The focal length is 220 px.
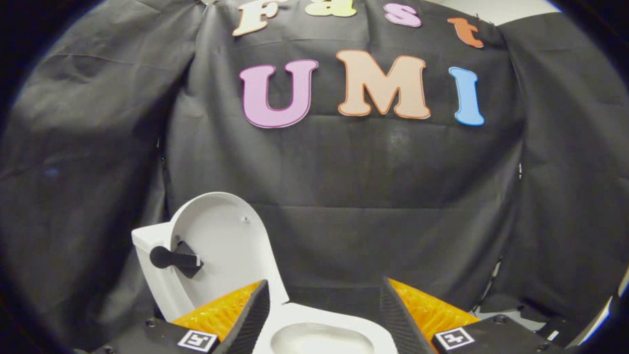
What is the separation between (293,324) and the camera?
498mm

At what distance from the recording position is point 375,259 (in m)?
0.831

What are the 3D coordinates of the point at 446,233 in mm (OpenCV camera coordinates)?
(574, 272, 822)

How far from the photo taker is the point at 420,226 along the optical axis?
2.724ft

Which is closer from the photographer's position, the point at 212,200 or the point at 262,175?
the point at 212,200

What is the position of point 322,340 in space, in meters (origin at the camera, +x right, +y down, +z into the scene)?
(0.012, 0.531, 0.476)

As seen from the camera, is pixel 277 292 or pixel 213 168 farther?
pixel 213 168

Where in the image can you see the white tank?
(150, 271)

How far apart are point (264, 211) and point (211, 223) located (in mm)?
348

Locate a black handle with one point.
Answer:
(174, 258)

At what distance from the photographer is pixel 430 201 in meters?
0.827

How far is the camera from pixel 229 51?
83.6 centimetres

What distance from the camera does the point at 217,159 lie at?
0.859m

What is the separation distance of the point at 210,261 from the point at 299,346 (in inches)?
14.73

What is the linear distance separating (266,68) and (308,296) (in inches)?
44.15

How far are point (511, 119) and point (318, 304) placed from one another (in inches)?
54.10

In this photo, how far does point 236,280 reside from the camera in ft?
1.807

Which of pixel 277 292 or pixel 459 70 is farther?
pixel 459 70

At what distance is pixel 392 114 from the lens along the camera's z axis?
79.3 cm
